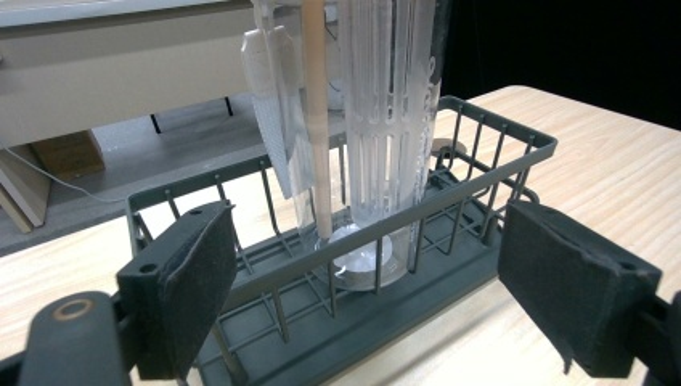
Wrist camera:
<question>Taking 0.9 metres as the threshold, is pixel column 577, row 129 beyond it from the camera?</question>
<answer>no</answer>
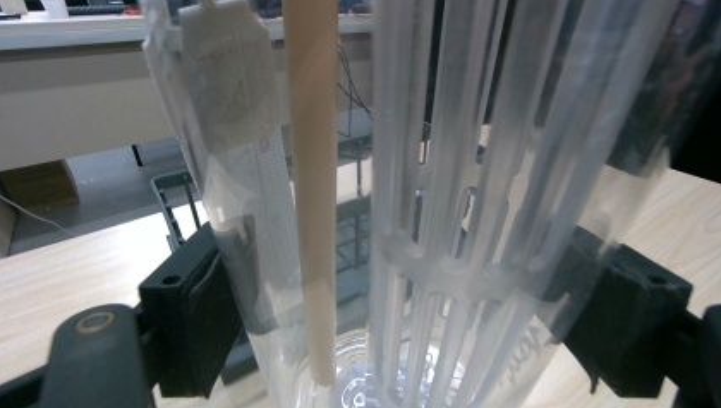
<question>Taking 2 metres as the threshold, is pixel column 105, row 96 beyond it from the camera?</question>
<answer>no</answer>
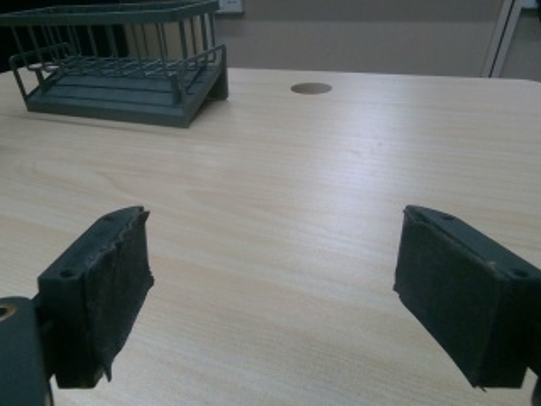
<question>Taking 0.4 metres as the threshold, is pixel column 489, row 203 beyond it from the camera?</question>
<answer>no</answer>
